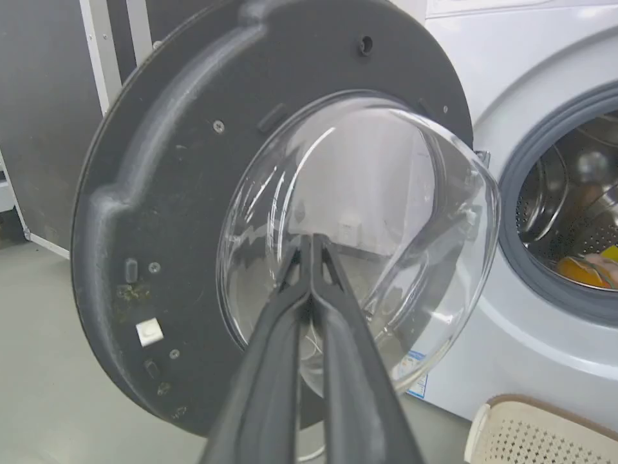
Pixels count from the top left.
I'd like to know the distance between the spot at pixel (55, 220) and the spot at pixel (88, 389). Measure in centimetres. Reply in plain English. In the real scene, the spot at pixel (55, 220) and the spot at pixel (88, 389) are separated by 59 centimeters, point to point.
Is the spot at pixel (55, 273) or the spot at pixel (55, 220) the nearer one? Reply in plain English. Between the spot at pixel (55, 220) and the spot at pixel (55, 273), the nearer to the camera turns out to be the spot at pixel (55, 220).
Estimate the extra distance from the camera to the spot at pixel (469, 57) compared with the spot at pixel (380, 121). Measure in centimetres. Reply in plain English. The offset in depth of the spot at pixel (469, 57) relative to the spot at pixel (380, 121) is 16 centimeters.
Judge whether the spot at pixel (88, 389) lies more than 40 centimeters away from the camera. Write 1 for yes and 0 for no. 1
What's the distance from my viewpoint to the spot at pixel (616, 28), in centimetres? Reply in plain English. The spot at pixel (616, 28) appears at a camera distance of 32 centimeters.
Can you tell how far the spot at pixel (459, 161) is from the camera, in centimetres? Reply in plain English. The estimated depth of the spot at pixel (459, 161) from the camera is 28 centimeters.
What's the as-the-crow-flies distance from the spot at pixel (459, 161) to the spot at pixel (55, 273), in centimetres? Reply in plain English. As the crow flies, the spot at pixel (459, 161) to the spot at pixel (55, 273) is 164 centimeters.
